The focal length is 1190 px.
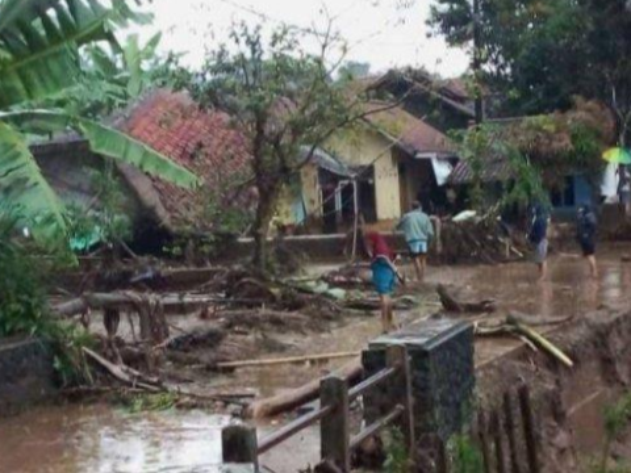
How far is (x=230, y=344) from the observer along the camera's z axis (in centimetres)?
1391

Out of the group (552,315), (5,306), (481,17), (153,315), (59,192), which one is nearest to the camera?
(5,306)

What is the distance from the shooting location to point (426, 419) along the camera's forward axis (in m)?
8.55

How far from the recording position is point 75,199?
2399 centimetres

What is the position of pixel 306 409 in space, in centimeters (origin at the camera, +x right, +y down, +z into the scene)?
(-7, 133, 917)

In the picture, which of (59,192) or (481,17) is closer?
(59,192)

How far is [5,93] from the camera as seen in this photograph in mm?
9791

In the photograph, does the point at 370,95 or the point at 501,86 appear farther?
the point at 501,86

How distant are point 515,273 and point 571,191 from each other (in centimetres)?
1367

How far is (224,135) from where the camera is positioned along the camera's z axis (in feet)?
83.7

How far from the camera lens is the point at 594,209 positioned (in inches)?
1202

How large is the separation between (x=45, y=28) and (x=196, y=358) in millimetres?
4367

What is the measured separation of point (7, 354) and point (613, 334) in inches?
336

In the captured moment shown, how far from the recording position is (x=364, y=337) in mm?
14699

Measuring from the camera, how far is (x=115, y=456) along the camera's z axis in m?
8.57

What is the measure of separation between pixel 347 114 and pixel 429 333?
10.6m

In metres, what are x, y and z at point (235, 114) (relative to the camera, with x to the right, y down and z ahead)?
(-1.30, -2.00, 19.51)

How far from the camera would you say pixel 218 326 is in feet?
47.8

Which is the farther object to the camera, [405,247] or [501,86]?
[501,86]

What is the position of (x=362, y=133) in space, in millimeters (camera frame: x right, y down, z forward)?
(860, -1902, 21901)

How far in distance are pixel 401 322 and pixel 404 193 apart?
2069cm

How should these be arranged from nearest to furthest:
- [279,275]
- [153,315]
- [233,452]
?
1. [233,452]
2. [153,315]
3. [279,275]

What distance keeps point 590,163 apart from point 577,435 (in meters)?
17.5
